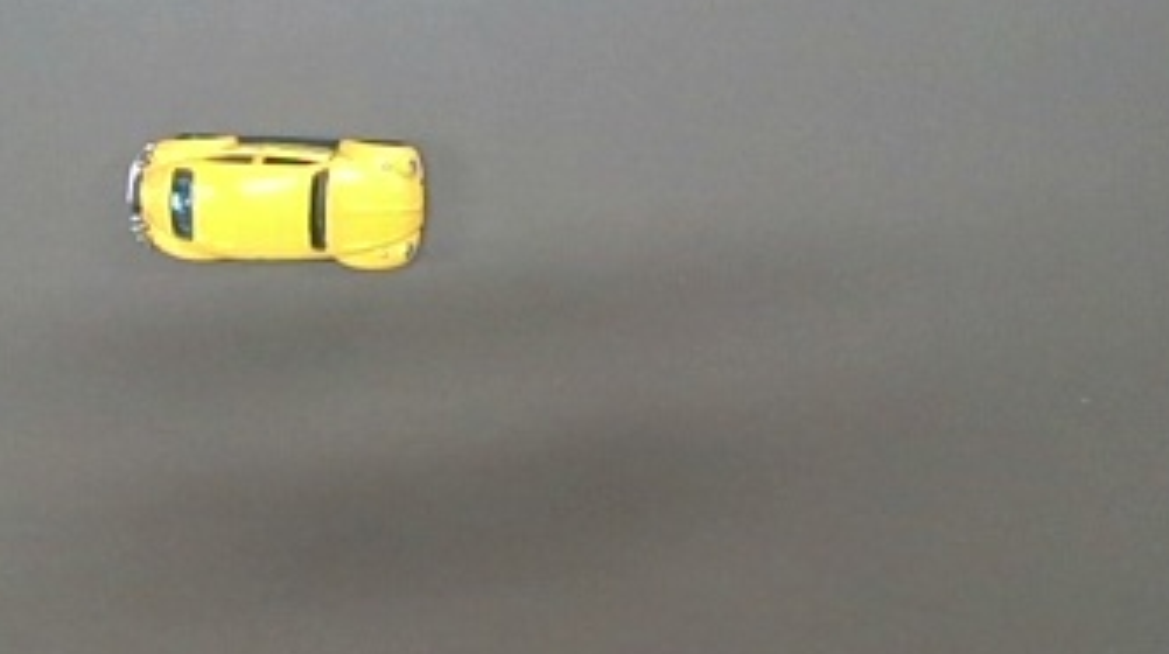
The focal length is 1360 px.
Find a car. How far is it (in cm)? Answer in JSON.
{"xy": [208, 194], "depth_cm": 48.6}
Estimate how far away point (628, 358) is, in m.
0.530
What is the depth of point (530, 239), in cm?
52.1
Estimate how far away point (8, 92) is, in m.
0.511
